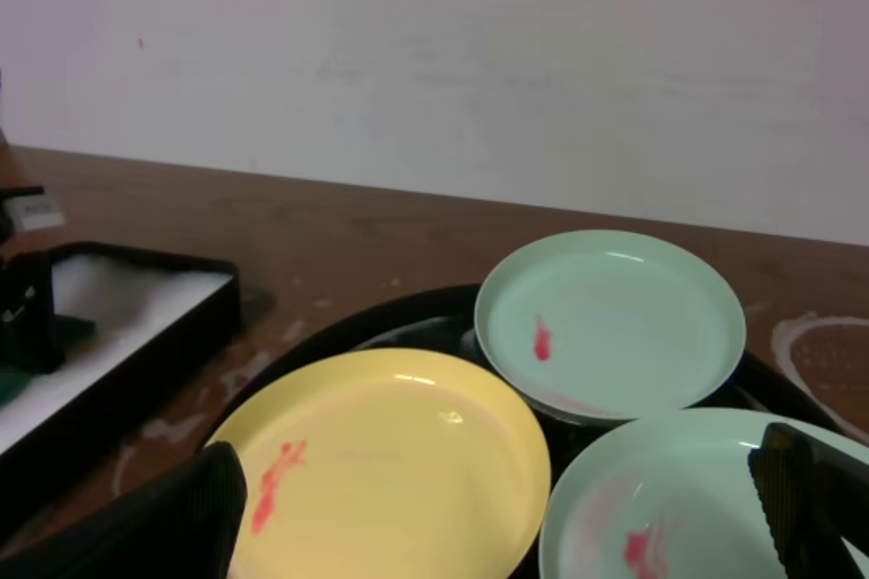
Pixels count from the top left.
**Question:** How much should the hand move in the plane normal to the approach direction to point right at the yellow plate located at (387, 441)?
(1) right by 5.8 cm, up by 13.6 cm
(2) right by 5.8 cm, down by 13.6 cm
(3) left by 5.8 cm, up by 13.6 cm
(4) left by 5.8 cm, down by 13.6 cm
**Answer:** 4

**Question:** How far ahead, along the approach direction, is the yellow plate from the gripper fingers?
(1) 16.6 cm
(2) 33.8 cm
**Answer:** 1

